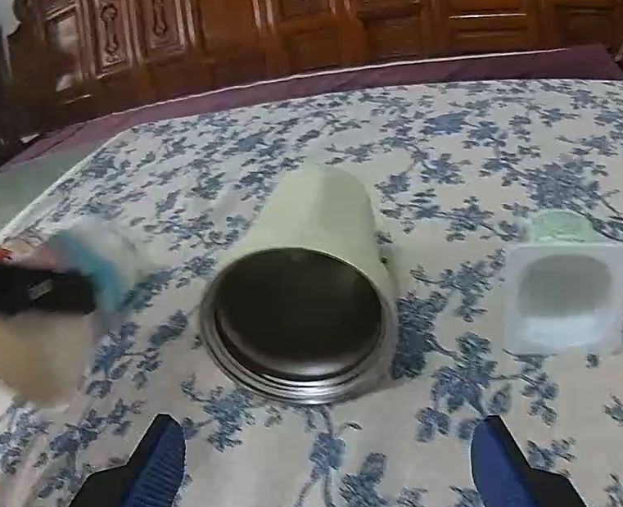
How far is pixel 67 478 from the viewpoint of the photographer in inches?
9.45

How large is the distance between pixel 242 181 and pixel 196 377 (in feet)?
0.85

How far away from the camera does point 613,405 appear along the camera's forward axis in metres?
0.20

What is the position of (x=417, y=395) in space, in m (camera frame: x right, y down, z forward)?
(0.052, 0.069, 0.237)

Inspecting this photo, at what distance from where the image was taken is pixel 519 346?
23.9 cm

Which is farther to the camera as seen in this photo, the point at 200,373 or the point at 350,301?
the point at 200,373

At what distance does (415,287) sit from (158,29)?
146.7cm

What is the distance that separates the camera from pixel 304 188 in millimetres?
279

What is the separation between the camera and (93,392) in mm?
295

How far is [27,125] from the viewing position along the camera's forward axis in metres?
1.82

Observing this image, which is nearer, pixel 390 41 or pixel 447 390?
pixel 447 390

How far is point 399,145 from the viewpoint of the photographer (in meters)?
0.49

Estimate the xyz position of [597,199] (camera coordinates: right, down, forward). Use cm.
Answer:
(21.4, -4.5, 33.6)

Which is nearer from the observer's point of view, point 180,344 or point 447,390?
point 447,390

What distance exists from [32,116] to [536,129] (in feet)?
6.45

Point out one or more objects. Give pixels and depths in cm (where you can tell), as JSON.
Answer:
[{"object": "cream metal tumbler", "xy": [306, 294], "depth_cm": 26.0}, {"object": "paper cup", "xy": [35, 351]}, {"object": "small green-and-white cup", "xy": [567, 285], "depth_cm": 22.0}]

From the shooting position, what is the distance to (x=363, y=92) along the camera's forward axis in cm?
65.2

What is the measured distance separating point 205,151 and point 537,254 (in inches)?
18.81
